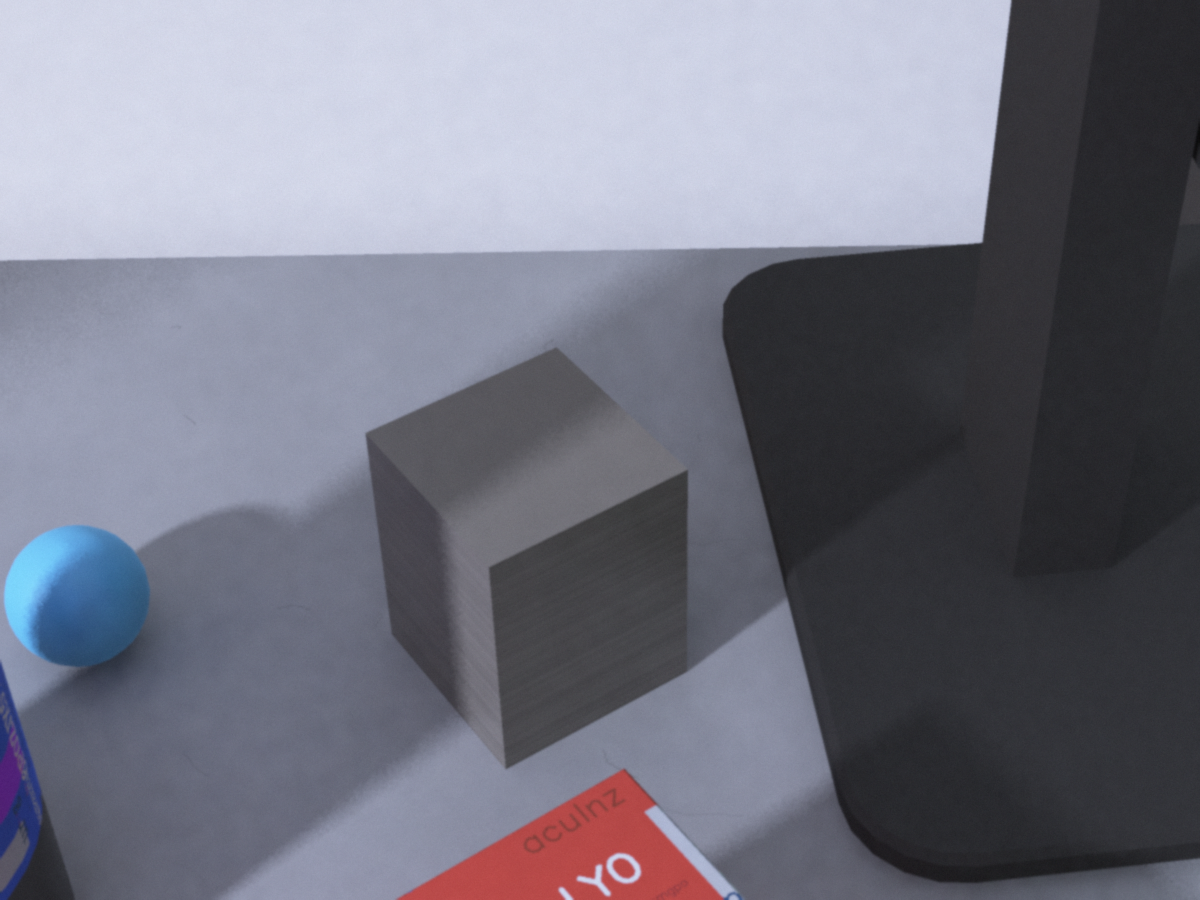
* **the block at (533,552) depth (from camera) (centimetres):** 45.7
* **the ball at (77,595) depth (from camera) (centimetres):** 50.0
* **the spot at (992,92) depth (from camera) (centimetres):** 240.3
